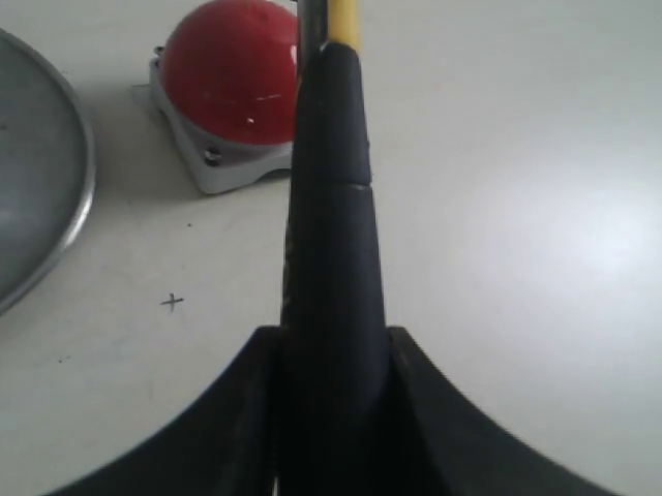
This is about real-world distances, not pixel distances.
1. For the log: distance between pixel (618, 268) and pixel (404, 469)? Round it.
Approximately 32 centimetres
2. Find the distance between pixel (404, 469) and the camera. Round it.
Approximately 8 centimetres
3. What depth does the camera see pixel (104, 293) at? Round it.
Approximately 23 centimetres
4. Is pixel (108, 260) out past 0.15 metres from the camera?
Yes
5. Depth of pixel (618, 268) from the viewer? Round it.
Approximately 35 centimetres
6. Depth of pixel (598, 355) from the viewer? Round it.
Approximately 30 centimetres
